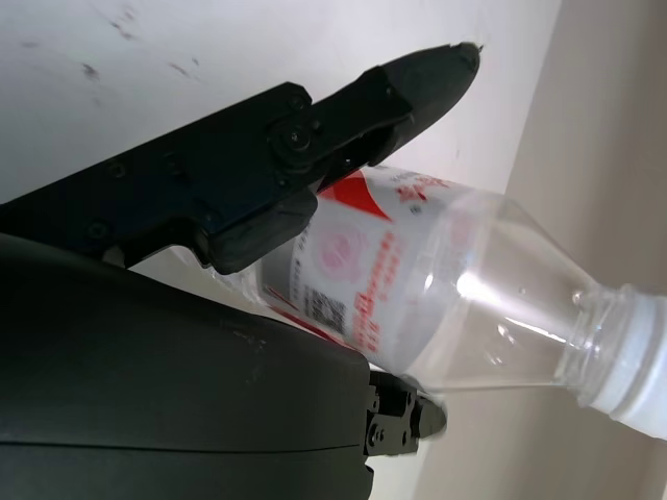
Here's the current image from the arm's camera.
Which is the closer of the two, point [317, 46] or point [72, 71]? point [72, 71]
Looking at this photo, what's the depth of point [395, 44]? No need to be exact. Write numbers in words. two hundred eighty-three millimetres
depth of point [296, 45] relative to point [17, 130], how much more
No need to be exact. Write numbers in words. eighty-four millimetres
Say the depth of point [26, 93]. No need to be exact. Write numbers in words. one hundred twenty-five millimetres
